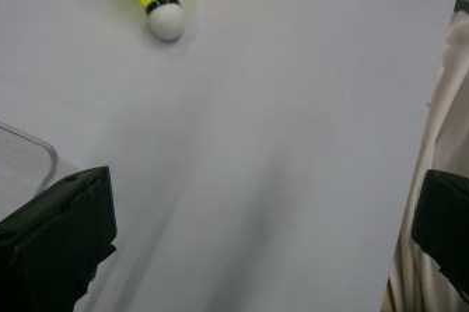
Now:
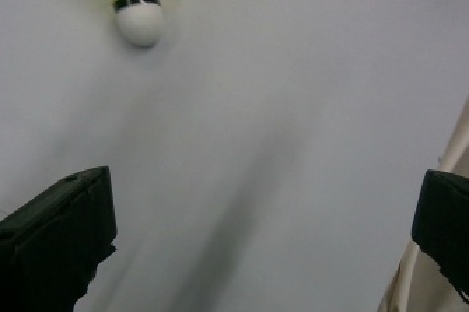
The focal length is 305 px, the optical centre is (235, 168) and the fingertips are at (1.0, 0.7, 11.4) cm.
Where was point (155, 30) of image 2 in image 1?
[177, 28]
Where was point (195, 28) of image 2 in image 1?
[208, 27]
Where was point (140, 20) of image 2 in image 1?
[164, 18]
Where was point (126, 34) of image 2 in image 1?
[154, 30]
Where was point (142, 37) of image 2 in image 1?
[166, 32]
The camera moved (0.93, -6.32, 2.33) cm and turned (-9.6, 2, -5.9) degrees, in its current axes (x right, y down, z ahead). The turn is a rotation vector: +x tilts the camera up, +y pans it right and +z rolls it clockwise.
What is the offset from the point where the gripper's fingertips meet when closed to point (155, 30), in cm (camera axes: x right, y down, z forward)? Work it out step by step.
Same point in image 1: (177, 28)
Lens distortion: small
Without the rotation = (177, 28) rotated by (9.6, -2, 5.9) degrees = (179, -48)
Parallax in y = -48 - 30 = -78 px
Pixels from centre = -48 - 168 = -216 px
Depth = (focal length · move down - pixels from centre · move ahead) / parallax = (305 · (-6.32) - (-216) · 2.33) / (-78) = (-1927.6 - (-503.28)) / (-78) = -1424.32 / (-78) = 18.3 cm
Right of the camera = (x - centre x) · depth / focal length = (155 - 235) · 18.3 / 305 = -4.8 cm
Down from the camera = (y - centre y) · depth / focal length = (30 - 168) · 18.3 / 305 = -8.3 cm
Offset = (right, down, depth) - fingertips = (-4.8, -8.3, 18.3) - (1.0, 0.7, 11.4) = (-5.8, -9.0, 6.9) cm
Between the fingers? no
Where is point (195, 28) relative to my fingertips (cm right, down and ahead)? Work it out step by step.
Same point in image 1: (208, 27)
Lens distortion: small
Without the rotation = (208, 27) rotated by (9.6, -2, 5.9) degrees = (213, -44)
Parallax in y = -44 - 28 = -72 px
Pixels from centre = -44 - 168 = -212 px
Depth = (focal length · move down - pixels from centre · move ahead) / parallax = (305 · (-6.32) - (-212) · 2.33) / (-72) = (-1927.6 - (-493.96)) / (-72) = -1433.64 / (-72) = 19.9 cm
Right of the camera = (x - centre x) · depth / focal length = (195 - 235) · 19.9 / 305 = -2.6 cm
Down from the camera = (y - centre y) · depth / focal length = (28 - 168) · 19.9 / 305 = -9.1 cm
Offset = (right, down, depth) - fingertips = (-2.6, -9.1, 19.9) - (1.0, 0.7, 11.4) = (-3.6, -9.8, 8.5) cm
Between the fingers? no
